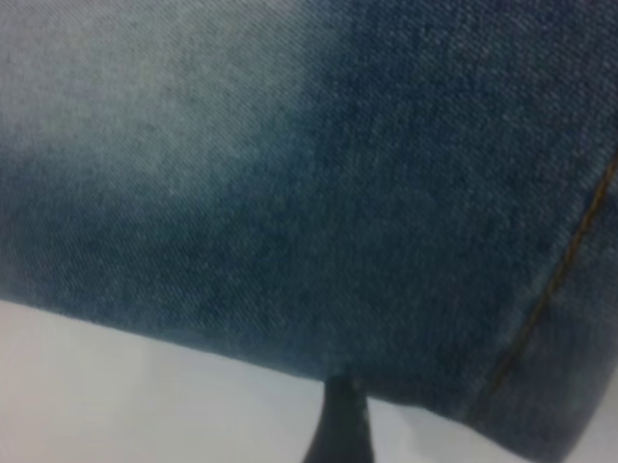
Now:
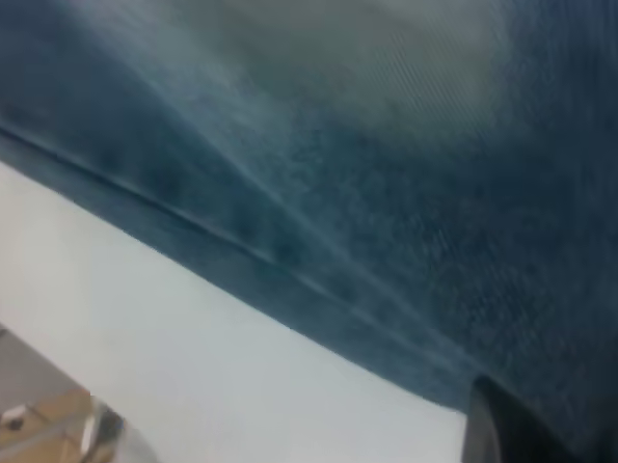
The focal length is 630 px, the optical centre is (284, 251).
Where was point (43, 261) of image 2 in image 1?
out of view
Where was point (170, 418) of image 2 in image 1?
out of view
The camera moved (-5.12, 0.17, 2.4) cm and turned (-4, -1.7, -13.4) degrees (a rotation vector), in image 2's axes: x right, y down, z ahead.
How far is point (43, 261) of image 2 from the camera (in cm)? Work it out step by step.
Match in image 1: out of view, so can't triangulate
Depth ≈ 24.2 cm
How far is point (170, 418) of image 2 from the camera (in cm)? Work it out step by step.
Match in image 1: out of view, so can't triangulate
Depth ≈ 21.9 cm
